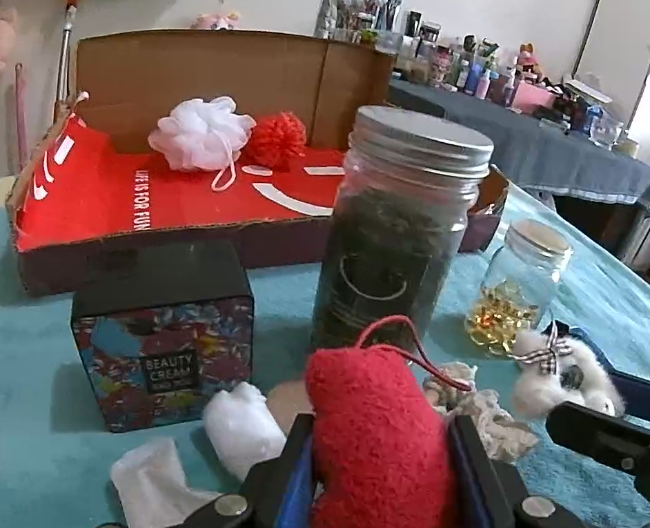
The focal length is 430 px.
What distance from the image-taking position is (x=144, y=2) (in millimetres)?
1053

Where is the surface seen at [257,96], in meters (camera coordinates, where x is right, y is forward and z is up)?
(-0.082, 0.461, 0.194)

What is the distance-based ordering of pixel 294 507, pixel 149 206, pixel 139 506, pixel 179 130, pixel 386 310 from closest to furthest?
1. pixel 294 507
2. pixel 139 506
3. pixel 386 310
4. pixel 149 206
5. pixel 179 130

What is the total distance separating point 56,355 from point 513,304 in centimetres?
25.6

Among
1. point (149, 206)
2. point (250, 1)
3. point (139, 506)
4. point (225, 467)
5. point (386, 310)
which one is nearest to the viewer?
point (139, 506)

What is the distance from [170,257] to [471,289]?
22.4cm

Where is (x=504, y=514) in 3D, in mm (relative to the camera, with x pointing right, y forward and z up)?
(34, 67, -49)

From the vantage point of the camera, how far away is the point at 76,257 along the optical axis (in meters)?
0.216

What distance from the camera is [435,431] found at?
100 millimetres

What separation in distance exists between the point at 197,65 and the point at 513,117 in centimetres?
103.0

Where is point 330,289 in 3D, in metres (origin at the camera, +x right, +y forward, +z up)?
(0.002, 0.187, -0.011)

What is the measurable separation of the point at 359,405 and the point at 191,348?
0.077 meters

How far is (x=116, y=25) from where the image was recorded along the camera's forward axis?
105.9 cm

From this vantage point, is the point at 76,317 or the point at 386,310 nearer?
the point at 76,317

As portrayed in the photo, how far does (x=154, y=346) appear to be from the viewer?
145 mm

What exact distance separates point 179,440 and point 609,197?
62.58 inches

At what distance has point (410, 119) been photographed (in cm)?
16.2

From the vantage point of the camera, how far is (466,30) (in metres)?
1.465

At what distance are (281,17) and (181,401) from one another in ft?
4.586

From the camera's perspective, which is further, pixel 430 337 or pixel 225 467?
pixel 430 337

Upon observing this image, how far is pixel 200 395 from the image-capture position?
166 mm

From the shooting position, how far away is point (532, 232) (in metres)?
0.217

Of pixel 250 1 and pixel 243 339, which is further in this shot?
pixel 250 1
